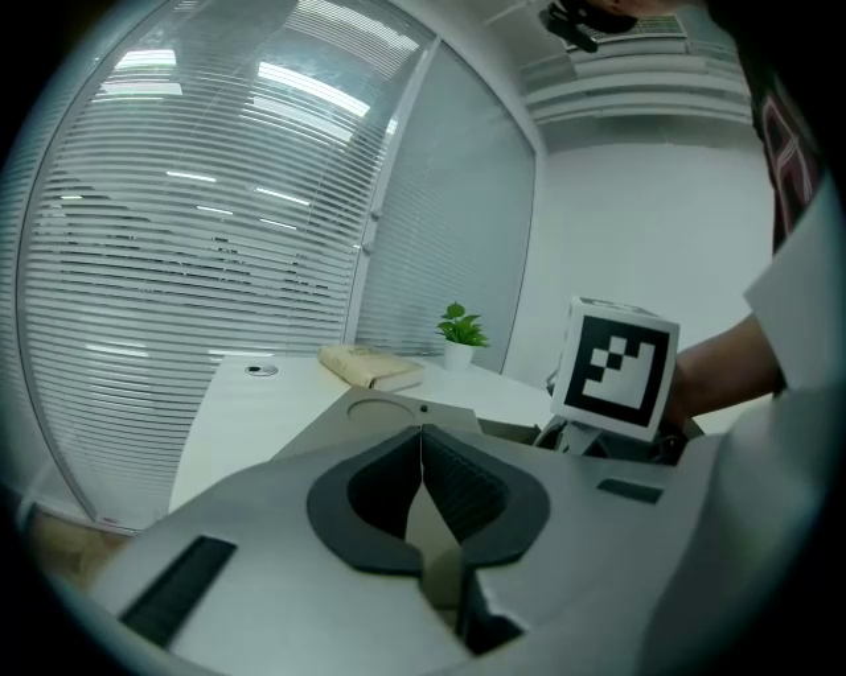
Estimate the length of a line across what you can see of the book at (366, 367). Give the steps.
True size: about 25.4 cm
Edges: (317, 355), (421, 381)
Apparent size = sqrt((421 - 317)^2 + (381 - 355)^2) = 107 px
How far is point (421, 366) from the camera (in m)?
0.460
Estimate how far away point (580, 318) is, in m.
0.095
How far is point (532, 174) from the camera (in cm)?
110.3
